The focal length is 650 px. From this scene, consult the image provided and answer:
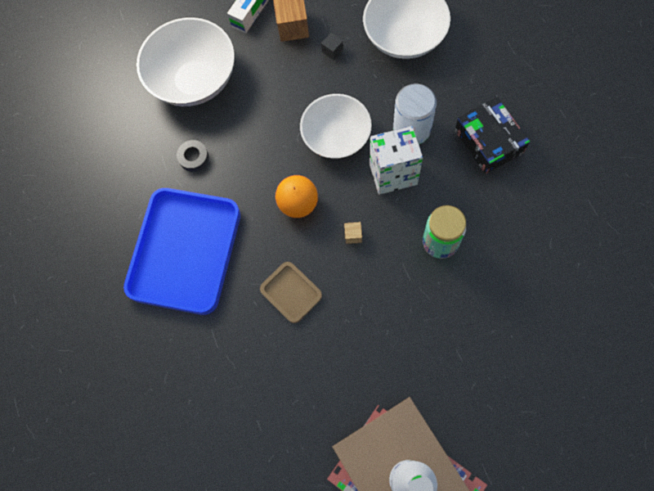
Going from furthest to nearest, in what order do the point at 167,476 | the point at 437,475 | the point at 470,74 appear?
the point at 470,74, the point at 167,476, the point at 437,475

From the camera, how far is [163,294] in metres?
1.202

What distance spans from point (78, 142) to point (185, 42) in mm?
301

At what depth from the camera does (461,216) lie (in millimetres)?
1104

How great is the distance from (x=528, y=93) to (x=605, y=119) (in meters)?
0.155

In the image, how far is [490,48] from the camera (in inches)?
52.24

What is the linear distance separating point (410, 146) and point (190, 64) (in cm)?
52.2

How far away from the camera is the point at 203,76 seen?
1339mm

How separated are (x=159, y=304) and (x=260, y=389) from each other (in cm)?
23.9

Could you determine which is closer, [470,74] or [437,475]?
[437,475]

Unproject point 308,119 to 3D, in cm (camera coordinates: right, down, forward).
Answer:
(-3.6, -24.7, 126.8)

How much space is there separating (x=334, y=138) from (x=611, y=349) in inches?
25.17

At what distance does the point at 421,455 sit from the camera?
1028mm

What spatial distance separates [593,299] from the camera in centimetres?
115.9

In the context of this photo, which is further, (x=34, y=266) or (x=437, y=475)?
(x=34, y=266)

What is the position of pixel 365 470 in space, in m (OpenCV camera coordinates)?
(0.062, 0.357, 1.026)

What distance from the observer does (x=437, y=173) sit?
1250 mm

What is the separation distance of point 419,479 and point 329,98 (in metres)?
0.749

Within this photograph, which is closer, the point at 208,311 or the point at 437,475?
the point at 437,475

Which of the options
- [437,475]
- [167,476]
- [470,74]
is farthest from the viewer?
[470,74]

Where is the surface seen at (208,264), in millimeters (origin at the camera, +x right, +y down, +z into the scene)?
(-223, 36, 1215)

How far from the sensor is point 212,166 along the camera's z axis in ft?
4.199

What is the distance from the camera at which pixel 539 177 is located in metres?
1.236
